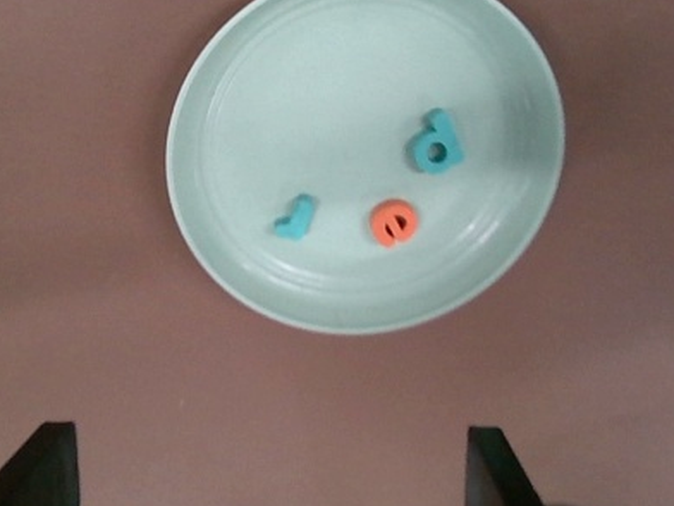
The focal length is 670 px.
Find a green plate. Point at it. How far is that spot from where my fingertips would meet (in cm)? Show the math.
Where the fingertips would meet: pixel (278, 441), depth ≈ 16.4 cm
Green plate: pixel (286, 93), depth ≈ 33.0 cm
Ahead = object depth − fingertip depth = 33.0 − 16.4 = 16.6 cm
Right of the fingertips ≈ -0.7 cm
Down from the fingertips ≈ -11.2 cm
Straight-line distance = √(ahead² + right² + down²) = √(16.6² + (-0.7)² + (-11.2)²) = 20.0 cm
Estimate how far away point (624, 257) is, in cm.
39.6
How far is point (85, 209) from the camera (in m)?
0.35
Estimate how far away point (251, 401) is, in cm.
42.2
